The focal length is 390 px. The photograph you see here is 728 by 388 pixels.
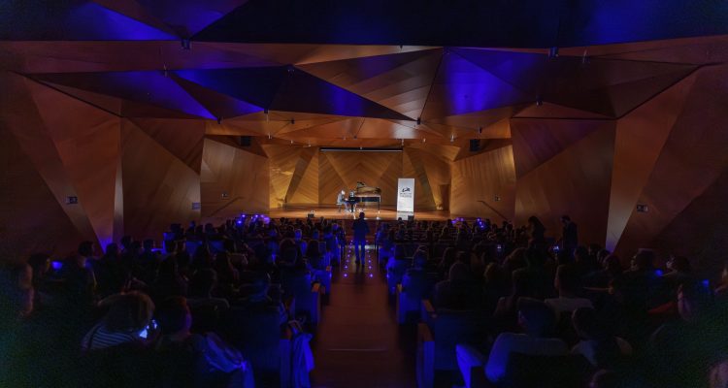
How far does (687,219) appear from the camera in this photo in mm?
7824

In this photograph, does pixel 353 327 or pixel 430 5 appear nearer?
pixel 430 5

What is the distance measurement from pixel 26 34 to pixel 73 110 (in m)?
3.92

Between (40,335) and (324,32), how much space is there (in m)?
4.72

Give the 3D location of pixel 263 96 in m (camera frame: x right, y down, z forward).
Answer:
(-2.55, -2.47, 9.79)

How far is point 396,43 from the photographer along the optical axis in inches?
230

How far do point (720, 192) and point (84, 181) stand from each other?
1367cm

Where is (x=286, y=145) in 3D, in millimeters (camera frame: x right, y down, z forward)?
(-5068, -3219, 25375)

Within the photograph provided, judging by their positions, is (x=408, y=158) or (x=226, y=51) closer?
(x=226, y=51)

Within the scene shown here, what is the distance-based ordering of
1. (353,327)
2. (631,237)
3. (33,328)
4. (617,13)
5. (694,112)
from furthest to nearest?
(631,237)
(694,112)
(353,327)
(617,13)
(33,328)

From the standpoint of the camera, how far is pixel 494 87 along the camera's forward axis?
8.55m

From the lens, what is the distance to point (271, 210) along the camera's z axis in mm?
26172

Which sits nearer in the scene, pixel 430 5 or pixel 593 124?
pixel 430 5

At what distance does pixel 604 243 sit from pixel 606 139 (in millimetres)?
2699

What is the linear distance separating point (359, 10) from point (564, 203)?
9.83 metres

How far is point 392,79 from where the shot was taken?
8.28 meters

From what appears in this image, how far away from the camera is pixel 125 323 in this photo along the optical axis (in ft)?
8.19

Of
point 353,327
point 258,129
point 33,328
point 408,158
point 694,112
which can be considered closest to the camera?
point 33,328

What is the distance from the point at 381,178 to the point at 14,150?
76.7 feet

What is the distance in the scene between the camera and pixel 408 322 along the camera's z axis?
619 centimetres

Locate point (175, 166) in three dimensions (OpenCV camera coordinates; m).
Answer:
(-6.80, -1.00, 13.92)

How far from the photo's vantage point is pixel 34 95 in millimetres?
7605

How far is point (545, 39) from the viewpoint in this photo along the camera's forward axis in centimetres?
568
